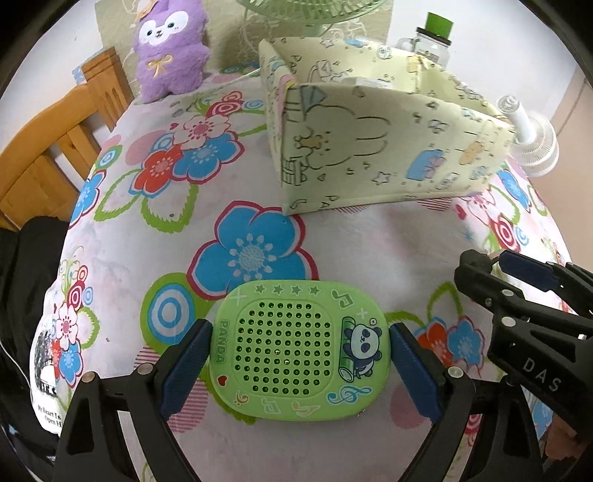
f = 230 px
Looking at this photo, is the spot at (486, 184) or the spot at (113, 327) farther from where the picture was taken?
spot at (486, 184)
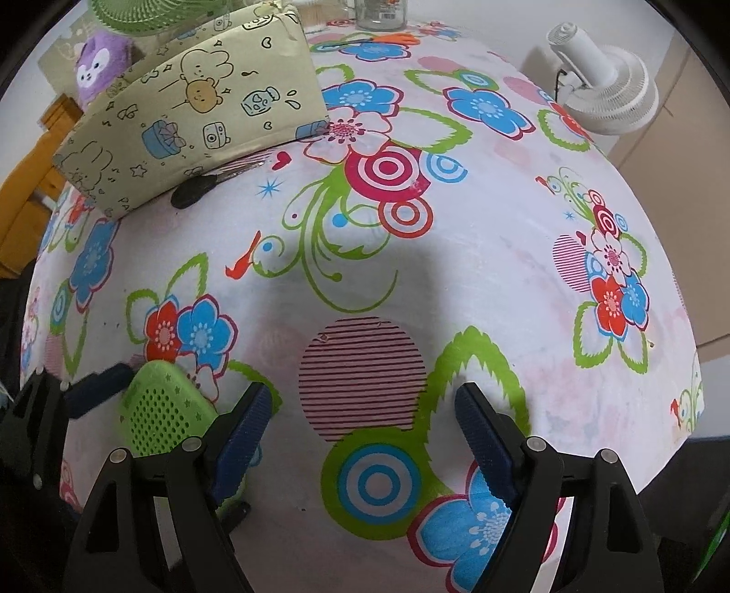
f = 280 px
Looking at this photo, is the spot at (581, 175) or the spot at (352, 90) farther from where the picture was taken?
spot at (352, 90)
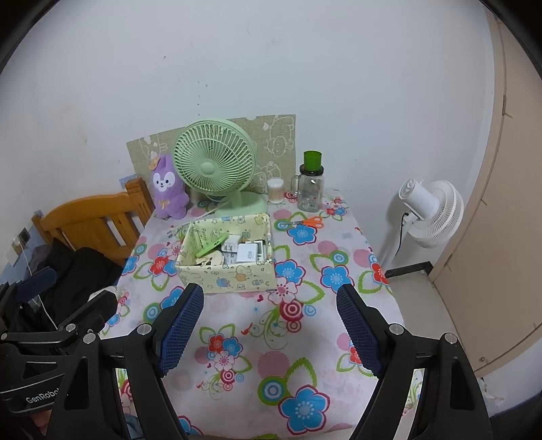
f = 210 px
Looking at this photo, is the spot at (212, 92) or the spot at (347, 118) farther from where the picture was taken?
spot at (347, 118)
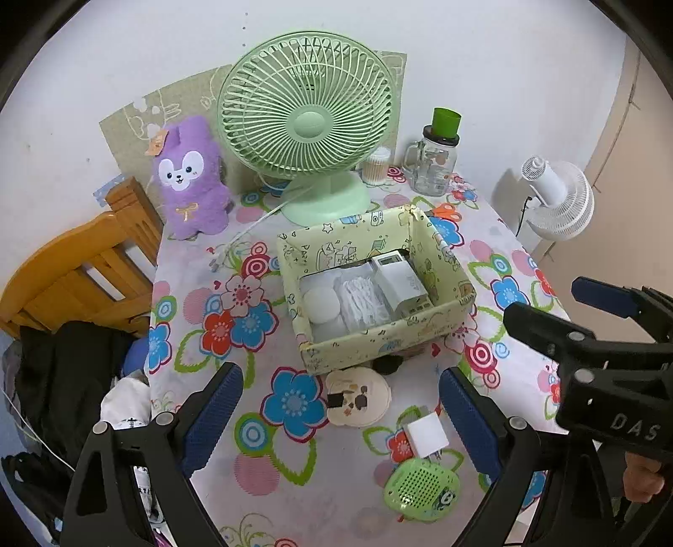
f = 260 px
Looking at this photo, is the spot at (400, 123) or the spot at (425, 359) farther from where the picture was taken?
spot at (400, 123)
